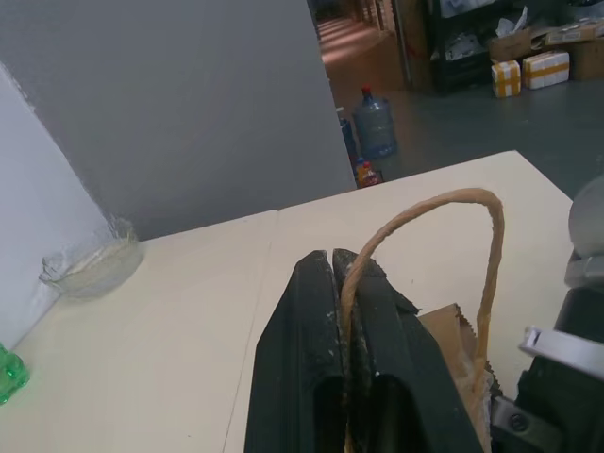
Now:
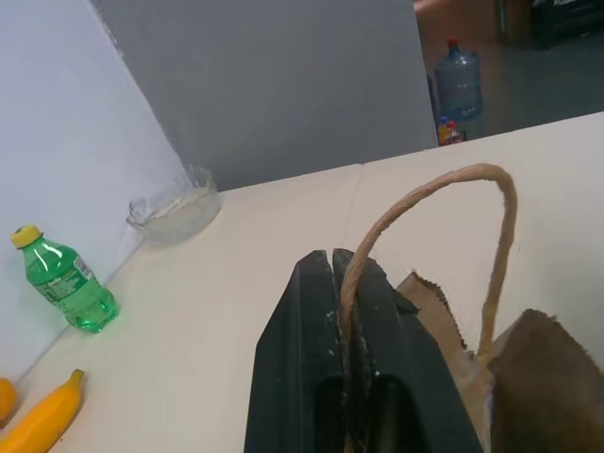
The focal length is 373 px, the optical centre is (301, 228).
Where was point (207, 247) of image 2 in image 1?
[128, 300]
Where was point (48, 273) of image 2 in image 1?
out of view
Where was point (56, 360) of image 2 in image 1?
out of view
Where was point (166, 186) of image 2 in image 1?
[85, 238]
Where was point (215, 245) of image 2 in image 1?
[136, 297]
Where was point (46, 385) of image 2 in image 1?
out of view
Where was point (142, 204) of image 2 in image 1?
[58, 259]
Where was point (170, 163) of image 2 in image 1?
[89, 215]
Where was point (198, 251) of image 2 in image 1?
[119, 304]
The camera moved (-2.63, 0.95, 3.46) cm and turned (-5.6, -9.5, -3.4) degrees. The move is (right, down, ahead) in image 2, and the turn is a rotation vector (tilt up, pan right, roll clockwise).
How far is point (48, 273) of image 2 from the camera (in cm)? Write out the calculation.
Match in image 1: out of view, so can't triangulate
Depth by eye: about 44.8 cm
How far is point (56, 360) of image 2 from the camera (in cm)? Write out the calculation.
Match in image 1: out of view, so can't triangulate
Depth by eye: about 48.7 cm
